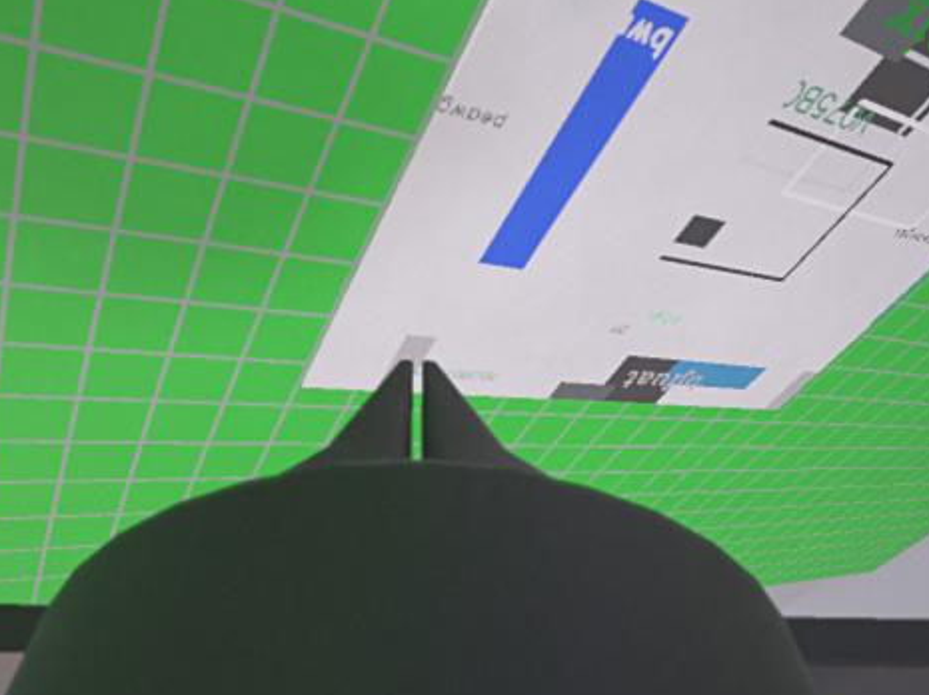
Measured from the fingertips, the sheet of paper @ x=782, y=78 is 12 cm away.
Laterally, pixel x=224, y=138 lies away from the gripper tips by 4 cm left.
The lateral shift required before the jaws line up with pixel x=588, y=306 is 5 cm right.
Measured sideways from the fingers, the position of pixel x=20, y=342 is 9 cm left.
